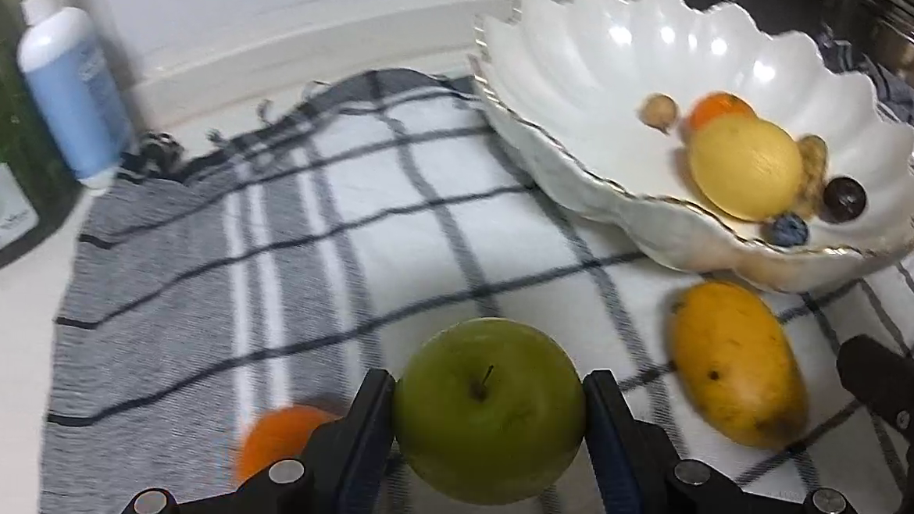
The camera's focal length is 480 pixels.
1. In this wrist-camera image, is the orange @ column 279, row 436 farther from the camera than the checked cloth @ column 240, row 283 or closer to it?
Closer.
2. Looking at the gripper camera image, is the green apple wider than 0.73 inches? Answer yes or no.
Yes.
3. To bring the green apple to the orange @ column 279, row 436, should the robot move it toward the left or the right side of the image?
Left.
